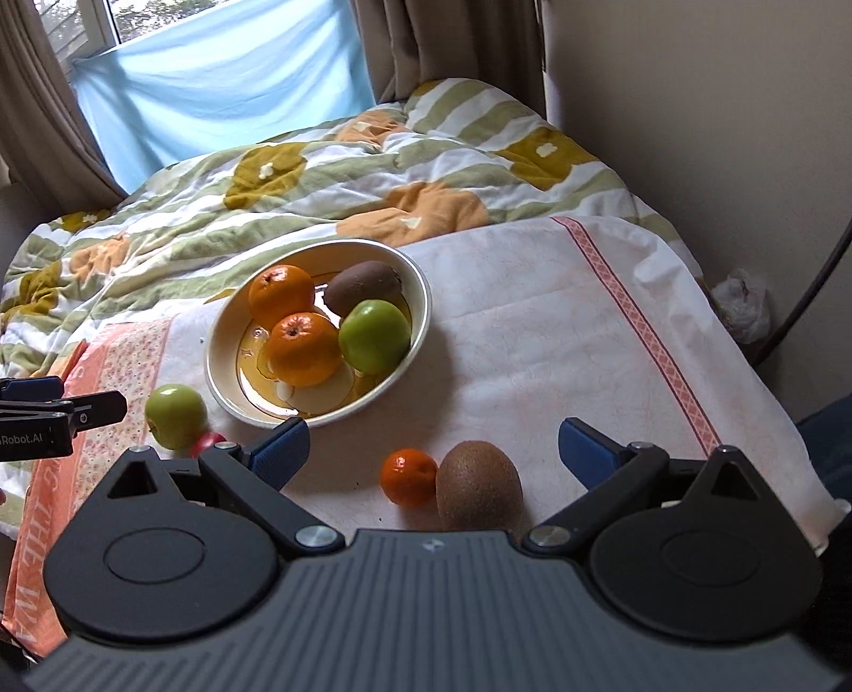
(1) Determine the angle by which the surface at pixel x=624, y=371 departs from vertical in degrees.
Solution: 90 deg.
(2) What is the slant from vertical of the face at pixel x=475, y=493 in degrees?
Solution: 81 deg.
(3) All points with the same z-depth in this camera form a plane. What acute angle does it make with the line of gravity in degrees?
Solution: 52 deg.
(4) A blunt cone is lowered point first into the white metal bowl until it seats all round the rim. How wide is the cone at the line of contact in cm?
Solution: 18.8 cm.
